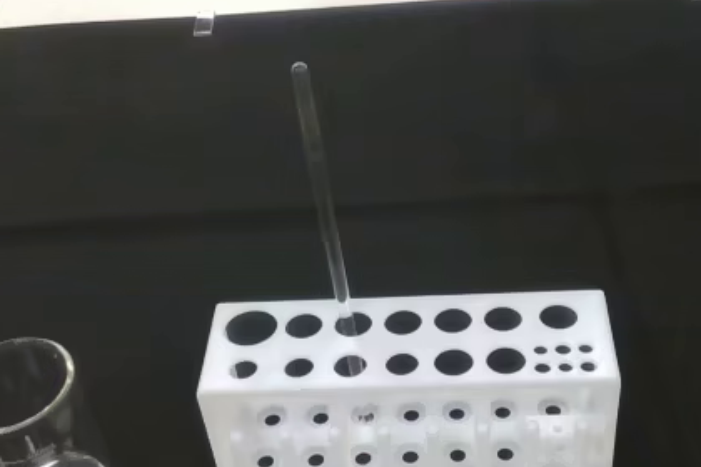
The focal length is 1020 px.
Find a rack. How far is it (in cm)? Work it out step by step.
Location: (409, 427)
Edge pixels: (204, 419), (618, 407)
Span in the image = √((618 - 204)² + (419 - 407)²) = 414 px
Physical span ≈ 22.7 cm
Distance from the camera = focal length · physical span / span in the image = 1020 · 22.7 / 414 = 55.9 cm
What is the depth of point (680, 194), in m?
0.805
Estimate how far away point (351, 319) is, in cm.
58.5
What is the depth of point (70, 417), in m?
0.554
